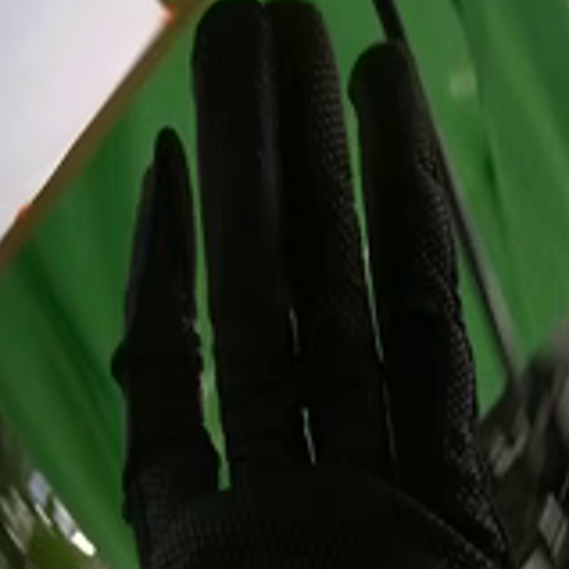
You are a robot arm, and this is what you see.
- At what distance from the camera does pixel <69, 499> appear, in m? Reply in plain English.
- About 1.33 m.
- Based on this photo, what's the distance between pixel <37, 316> and pixel <69, 499>, in m? Reply in plain English.
- Best guess: 0.34 m.
- Quick one: depth of pixel <116, 173>, in m? Reply in plain English.
- That's 1.31 m.
- Work out how far pixel <416, 12> is from the camera's viewpoint. I need it in m. Reply in plain English.
- Roughly 1.24 m from the viewpoint.
